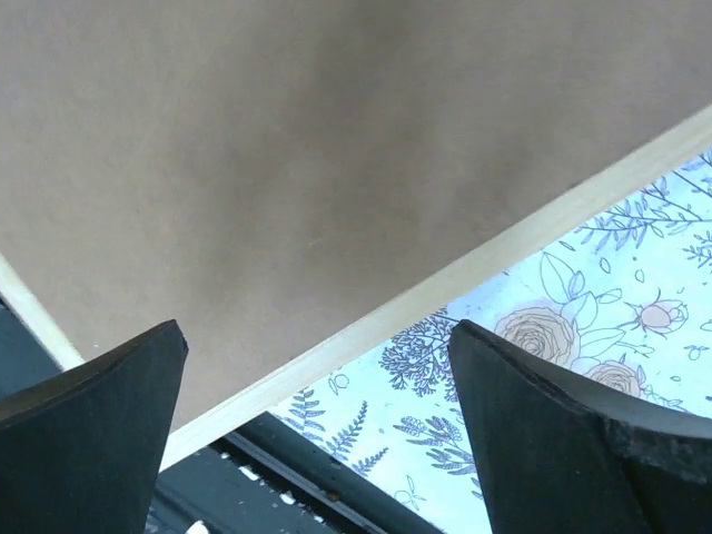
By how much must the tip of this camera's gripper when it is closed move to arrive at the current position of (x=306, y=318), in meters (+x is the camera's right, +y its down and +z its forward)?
(-0.010, 0.004, 0.070)

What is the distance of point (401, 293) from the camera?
212 millimetres

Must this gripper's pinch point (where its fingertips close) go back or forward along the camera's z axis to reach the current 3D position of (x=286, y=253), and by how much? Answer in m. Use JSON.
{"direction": "forward", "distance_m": 0.065}

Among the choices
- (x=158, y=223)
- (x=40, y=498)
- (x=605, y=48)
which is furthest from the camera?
(x=158, y=223)

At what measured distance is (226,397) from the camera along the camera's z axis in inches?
8.93

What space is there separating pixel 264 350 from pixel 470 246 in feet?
0.340

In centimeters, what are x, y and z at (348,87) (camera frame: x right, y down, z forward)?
(-0.3, -7.3, 19.6)

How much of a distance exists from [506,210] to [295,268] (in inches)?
3.65

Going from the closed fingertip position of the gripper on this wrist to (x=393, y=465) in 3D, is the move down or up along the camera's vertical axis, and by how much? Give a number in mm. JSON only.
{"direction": "down", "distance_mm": 82}

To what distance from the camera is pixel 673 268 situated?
21.6cm

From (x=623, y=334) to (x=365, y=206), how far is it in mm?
130

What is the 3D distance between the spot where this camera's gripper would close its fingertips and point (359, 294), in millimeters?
67

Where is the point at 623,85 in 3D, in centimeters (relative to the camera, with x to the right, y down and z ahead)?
(9.9, -6.8, 18.7)

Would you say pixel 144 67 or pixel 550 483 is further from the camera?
pixel 144 67

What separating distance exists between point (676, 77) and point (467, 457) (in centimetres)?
18.6

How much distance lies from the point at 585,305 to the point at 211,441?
0.187 meters

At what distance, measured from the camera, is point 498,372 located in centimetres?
11.0

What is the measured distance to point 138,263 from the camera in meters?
0.215

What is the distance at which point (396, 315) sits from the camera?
0.702 feet

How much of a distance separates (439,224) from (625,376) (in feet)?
0.375

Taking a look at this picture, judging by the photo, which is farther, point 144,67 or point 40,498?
point 144,67

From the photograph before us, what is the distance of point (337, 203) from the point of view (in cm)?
20.8

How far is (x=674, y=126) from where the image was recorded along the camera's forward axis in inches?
7.46

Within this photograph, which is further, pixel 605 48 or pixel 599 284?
pixel 599 284

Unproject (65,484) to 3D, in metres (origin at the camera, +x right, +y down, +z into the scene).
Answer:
(-0.049, 0.037, 0.076)

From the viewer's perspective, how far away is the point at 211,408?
229 mm

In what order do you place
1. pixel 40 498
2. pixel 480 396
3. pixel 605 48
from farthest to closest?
1. pixel 605 48
2. pixel 480 396
3. pixel 40 498
